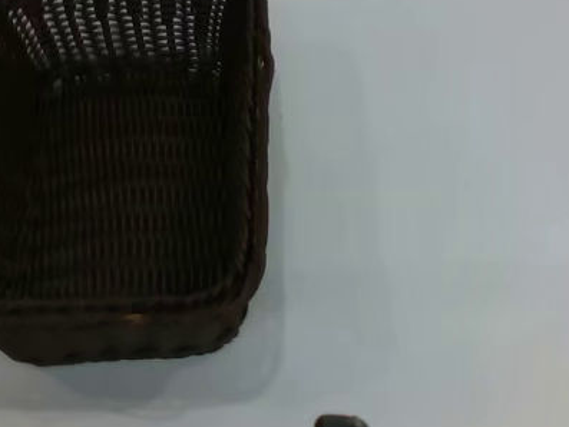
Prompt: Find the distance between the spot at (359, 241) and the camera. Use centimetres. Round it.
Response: 58 cm

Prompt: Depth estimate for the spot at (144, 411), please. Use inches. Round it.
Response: 20 in

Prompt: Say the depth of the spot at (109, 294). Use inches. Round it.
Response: 22 in

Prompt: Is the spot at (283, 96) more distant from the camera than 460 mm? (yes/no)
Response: yes

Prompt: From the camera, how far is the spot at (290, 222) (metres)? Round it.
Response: 0.59 m

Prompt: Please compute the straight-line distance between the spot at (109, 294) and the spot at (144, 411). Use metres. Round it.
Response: 0.09 m

